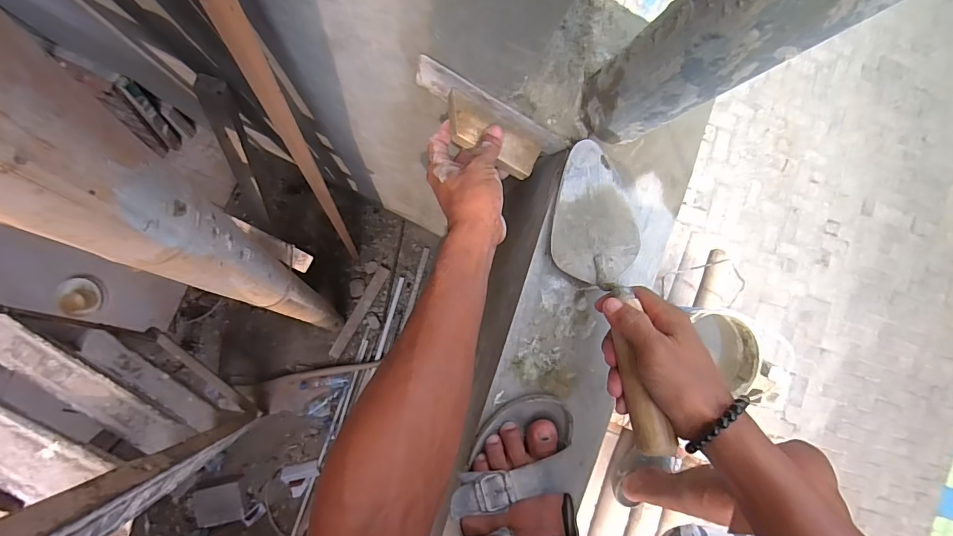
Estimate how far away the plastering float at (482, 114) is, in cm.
42.5
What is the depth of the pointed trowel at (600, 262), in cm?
38.6
